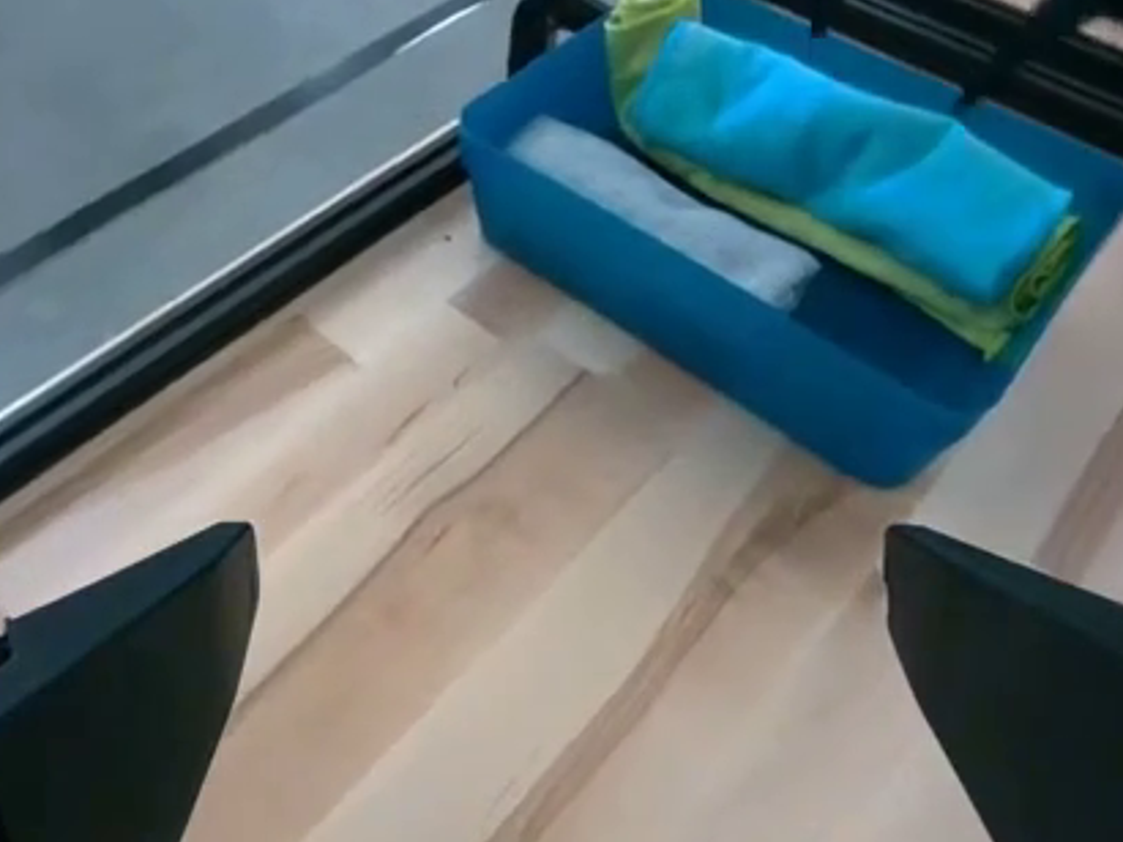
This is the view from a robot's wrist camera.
- From this vantage point, how far off is the turquoise towel at column 875, row 162? (in cm) Format: JSON
- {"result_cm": 39.8}
- From this photo, how wide is the turquoise towel at column 875, row 162? (in cm) Format: JSON
- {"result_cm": 5.8}
- Sanity check: how long is the turquoise towel at column 875, row 162 really? (in cm) Format: JSON
- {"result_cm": 19.6}
